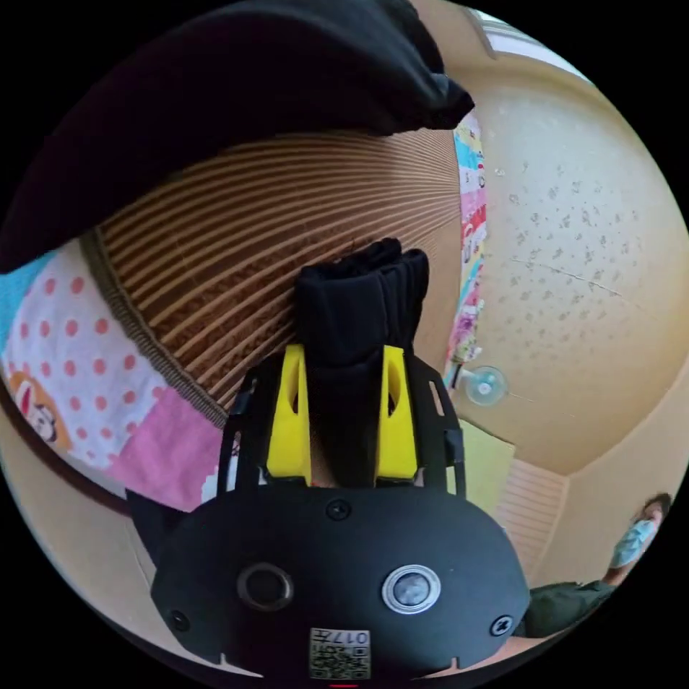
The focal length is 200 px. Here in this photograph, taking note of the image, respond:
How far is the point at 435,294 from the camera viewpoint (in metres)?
0.525

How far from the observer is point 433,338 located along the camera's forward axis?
0.654 m

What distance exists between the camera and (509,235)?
0.973m

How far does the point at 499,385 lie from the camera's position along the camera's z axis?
1445mm
